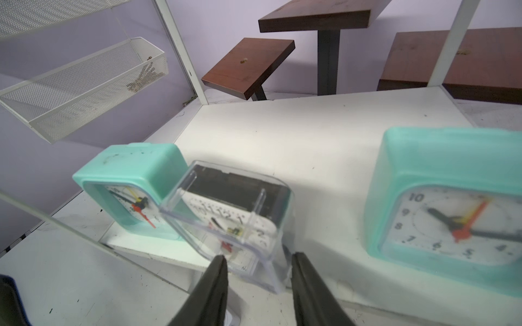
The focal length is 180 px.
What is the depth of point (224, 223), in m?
0.084
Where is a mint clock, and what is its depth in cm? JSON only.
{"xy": [443, 209], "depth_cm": 7.5}
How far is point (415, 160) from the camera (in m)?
0.069
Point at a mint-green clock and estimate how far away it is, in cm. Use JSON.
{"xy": [133, 173], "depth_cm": 9.8}
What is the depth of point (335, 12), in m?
0.206
